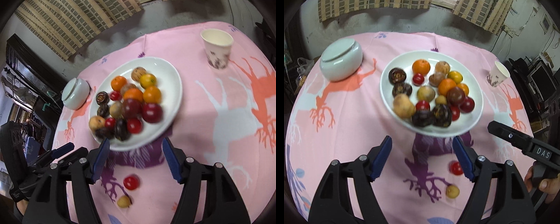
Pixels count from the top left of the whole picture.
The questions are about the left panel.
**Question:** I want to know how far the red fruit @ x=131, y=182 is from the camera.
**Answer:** I'd say 16.2 centimetres.

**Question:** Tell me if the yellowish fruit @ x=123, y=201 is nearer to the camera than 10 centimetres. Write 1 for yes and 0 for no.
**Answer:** 0

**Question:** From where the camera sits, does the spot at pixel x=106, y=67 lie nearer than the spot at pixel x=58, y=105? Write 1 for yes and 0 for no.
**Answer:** 1

